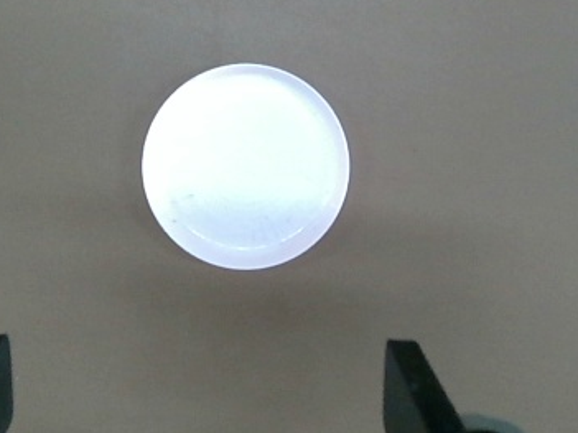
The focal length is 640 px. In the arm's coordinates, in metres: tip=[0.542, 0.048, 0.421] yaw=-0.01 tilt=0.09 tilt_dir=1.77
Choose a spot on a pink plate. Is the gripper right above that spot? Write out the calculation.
Pink plate: at (246, 168)
Where the gripper would land: (238, 174)
Gap right in the picture ≈ 0.007 m
Gap up in the picture ≈ 0.005 m
Picture right, in the arm's axes = (cos(yaw), sin(yaw)) = (cos(-0.01), sin(-0.01)) = (1.000, -0.010)
Picture up, in the arm's axes = (-sin(yaw), cos(yaw)) = (0.010, 1.000)
Move = gap right × picture right + gap up × picture up = 0.007 × (1.000, -0.010) + 0.005 × (0.010, 1.000) = (0.007, 0.005) m
Goal = tip + move = (0.542, 0.048) + (0.007, 0.005) = (0.549, 0.053) m
Length of the move = √(0.007² + 0.005²) = 0.009 m
Lined up (within 0.02 m)? 0.009 < 0.02, so yes
